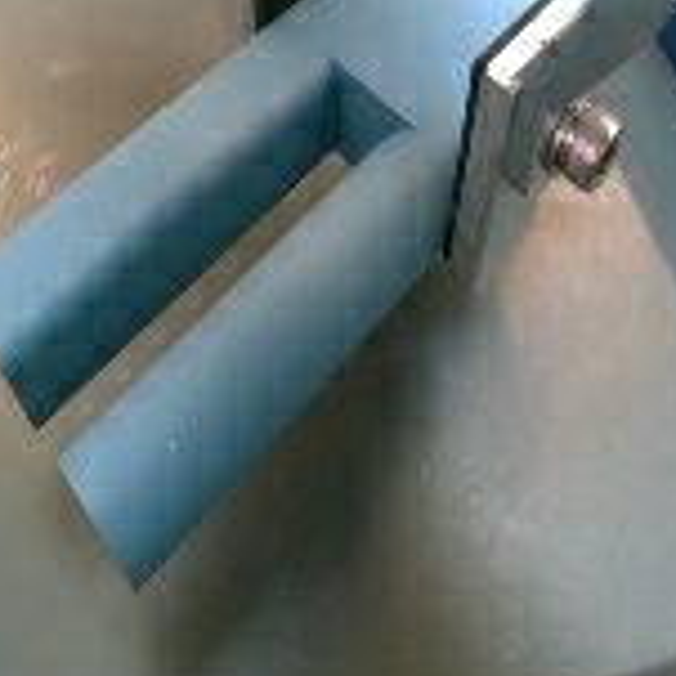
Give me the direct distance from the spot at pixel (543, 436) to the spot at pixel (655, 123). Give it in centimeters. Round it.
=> 10 centimeters.
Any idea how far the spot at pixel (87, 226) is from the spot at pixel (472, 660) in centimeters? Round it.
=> 10 centimeters.
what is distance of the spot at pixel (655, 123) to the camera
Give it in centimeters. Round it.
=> 22 centimeters.
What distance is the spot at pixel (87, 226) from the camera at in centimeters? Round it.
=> 12 centimeters.
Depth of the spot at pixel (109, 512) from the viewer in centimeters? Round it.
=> 10 centimeters.
